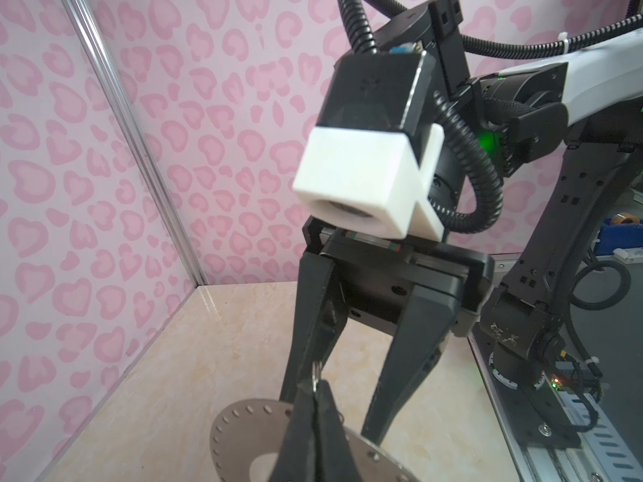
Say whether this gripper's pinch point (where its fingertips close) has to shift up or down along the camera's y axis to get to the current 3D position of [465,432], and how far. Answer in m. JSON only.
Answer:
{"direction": "down", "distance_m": 0.201}

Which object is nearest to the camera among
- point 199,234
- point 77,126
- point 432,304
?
point 432,304

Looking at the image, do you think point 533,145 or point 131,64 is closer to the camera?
point 533,145

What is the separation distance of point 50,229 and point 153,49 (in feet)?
1.377

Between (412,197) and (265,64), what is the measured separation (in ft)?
2.058

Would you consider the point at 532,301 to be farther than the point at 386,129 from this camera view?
Yes

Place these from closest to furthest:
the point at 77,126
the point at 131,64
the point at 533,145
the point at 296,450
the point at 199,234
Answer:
1. the point at 296,450
2. the point at 533,145
3. the point at 77,126
4. the point at 131,64
5. the point at 199,234

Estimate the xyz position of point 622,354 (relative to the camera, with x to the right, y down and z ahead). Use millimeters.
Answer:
(470, 165, 440)

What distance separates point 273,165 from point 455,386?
1.897 feet

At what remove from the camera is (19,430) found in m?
0.428

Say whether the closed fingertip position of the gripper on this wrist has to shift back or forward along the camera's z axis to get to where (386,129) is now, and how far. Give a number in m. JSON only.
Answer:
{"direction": "back", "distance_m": 0.020}

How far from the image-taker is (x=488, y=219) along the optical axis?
130 mm

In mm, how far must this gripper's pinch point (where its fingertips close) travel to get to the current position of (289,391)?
38

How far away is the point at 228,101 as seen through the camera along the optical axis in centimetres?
62.8

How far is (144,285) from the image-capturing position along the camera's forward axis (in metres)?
0.683

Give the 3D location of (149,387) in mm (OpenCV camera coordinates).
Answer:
(-354, 281, 543)

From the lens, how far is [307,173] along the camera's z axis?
0.081 meters

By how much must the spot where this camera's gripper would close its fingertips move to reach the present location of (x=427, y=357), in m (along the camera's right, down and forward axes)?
(0.049, -0.005, 0.021)

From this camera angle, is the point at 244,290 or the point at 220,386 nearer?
the point at 220,386

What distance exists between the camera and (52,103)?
0.515 m

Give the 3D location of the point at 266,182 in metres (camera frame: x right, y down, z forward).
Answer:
(-0.146, -0.144, 0.708)

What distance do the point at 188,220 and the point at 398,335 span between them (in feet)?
2.621

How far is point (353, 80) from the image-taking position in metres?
0.083

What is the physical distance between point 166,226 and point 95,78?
35.9 cm

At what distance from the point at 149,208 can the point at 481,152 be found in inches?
31.84

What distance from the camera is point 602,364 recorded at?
1.422ft

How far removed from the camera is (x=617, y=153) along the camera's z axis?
0.283 meters
